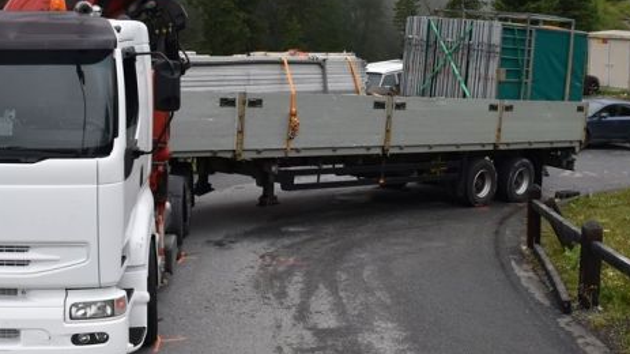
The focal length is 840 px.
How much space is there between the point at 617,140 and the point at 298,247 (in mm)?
19198

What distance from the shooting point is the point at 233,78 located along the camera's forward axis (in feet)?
39.9

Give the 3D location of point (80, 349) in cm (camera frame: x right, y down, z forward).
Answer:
(-166, 122, 599)

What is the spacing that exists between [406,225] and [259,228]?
2.44 meters

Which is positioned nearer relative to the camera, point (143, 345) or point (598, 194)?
point (143, 345)

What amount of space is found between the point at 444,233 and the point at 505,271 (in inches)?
99.1

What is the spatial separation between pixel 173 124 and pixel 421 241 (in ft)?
13.0

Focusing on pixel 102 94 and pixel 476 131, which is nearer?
pixel 102 94

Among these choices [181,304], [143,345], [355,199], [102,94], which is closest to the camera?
[102,94]

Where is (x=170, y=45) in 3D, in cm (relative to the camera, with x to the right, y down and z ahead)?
(-178, -162, 1029)

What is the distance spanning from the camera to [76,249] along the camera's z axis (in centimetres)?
586

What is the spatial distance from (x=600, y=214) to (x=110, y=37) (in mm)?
10429

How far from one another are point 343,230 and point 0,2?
3277cm

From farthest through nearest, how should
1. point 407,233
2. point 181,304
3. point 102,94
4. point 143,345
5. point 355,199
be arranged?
point 355,199, point 407,233, point 181,304, point 143,345, point 102,94

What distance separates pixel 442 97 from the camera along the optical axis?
15592mm

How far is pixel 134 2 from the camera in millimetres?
9543

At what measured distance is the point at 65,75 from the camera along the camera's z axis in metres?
6.04

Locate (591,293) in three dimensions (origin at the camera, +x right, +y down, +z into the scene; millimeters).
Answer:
(2751, 1156, 8538)

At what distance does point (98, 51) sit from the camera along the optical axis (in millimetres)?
6083

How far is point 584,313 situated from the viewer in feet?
27.9

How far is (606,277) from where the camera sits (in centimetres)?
931

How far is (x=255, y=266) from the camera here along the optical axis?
10387 mm

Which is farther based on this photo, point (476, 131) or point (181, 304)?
point (476, 131)
